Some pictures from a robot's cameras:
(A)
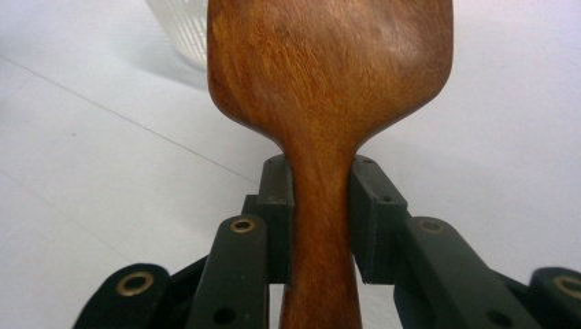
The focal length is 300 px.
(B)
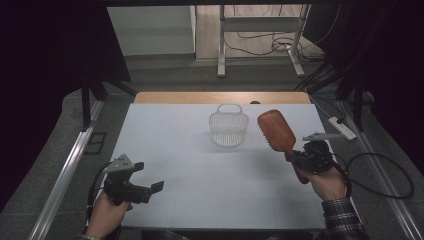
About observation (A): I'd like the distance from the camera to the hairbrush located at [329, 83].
~8.1 centimeters
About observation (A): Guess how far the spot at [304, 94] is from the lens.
~8.1 centimeters
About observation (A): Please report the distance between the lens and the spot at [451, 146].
~22.1 centimeters
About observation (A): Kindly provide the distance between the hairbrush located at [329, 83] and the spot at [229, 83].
~2.8 centimeters
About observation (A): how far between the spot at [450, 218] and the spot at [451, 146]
~5.6 centimeters
